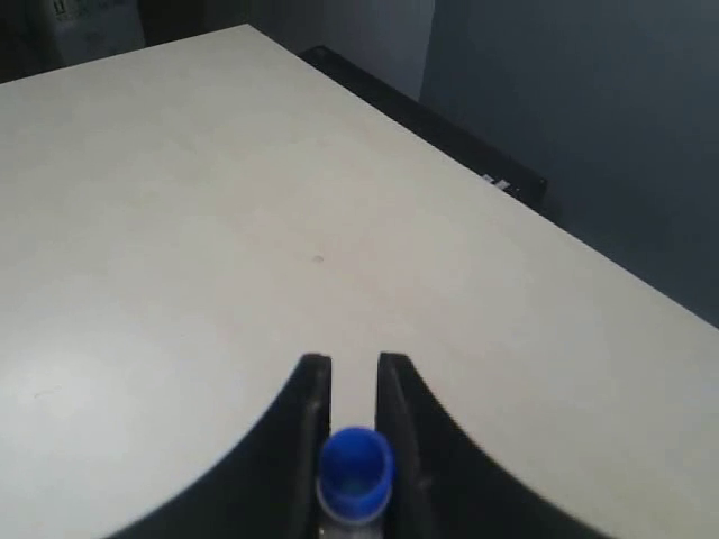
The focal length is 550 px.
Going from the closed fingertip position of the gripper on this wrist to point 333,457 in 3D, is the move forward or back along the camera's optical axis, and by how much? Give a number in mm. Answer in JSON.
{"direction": "back", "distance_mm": 23}

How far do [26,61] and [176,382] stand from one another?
1.629 metres

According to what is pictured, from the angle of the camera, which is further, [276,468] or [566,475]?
[566,475]

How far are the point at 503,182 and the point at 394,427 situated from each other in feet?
2.662

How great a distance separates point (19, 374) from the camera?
0.350 metres

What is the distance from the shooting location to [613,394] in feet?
1.224

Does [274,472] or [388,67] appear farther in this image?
[388,67]

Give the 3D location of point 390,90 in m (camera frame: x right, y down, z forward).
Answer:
(0.062, -0.295, 1.051)

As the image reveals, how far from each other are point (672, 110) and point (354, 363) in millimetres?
533

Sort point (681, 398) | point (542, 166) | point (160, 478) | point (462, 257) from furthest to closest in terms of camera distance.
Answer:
point (542, 166)
point (462, 257)
point (681, 398)
point (160, 478)

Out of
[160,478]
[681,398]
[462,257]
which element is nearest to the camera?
[160,478]

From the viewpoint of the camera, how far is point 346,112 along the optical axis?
23.85 inches

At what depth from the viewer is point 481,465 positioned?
0.076 meters

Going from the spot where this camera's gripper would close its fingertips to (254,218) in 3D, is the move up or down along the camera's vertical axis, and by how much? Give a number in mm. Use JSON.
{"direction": "up", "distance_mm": 55}

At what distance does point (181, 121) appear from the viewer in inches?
22.36

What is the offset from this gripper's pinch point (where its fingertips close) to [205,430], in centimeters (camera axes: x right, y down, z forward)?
(-9.0, 7.8, 21.1)

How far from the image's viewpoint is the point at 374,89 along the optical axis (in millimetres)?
1052

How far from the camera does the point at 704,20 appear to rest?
1.968 ft

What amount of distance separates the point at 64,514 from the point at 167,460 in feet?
0.181

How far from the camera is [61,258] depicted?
42.2cm

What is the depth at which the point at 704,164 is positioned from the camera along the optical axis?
0.658 meters

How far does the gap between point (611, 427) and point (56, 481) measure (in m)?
0.329

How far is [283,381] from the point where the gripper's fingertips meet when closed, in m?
0.250

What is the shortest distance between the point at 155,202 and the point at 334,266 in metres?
0.168

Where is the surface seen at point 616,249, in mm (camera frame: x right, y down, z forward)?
(374, 6, 807)

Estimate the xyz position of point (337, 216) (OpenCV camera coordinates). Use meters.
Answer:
(-0.018, -0.026, 0.481)

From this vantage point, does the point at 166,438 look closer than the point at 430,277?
Yes
